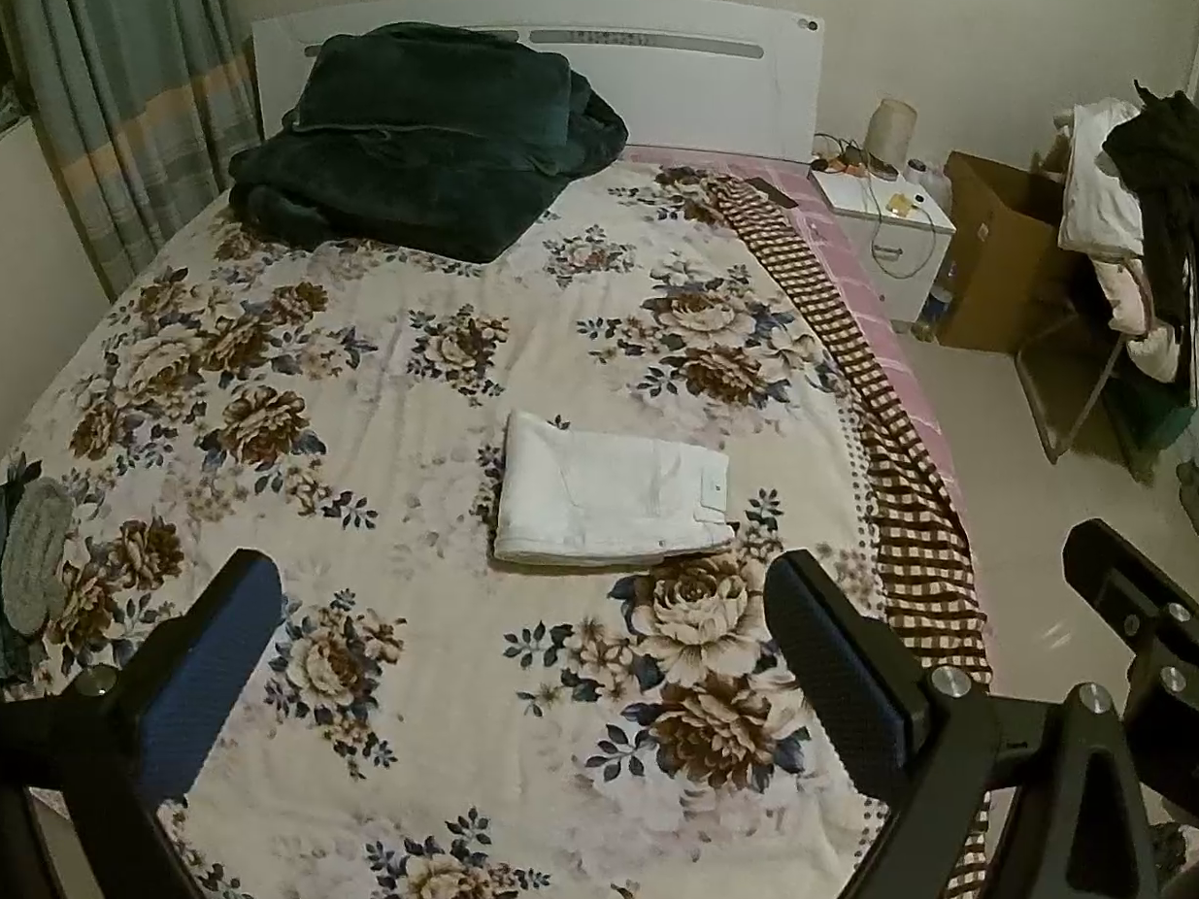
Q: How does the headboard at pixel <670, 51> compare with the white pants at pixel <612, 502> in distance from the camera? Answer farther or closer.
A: farther
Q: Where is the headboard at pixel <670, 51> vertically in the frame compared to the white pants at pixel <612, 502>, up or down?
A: up
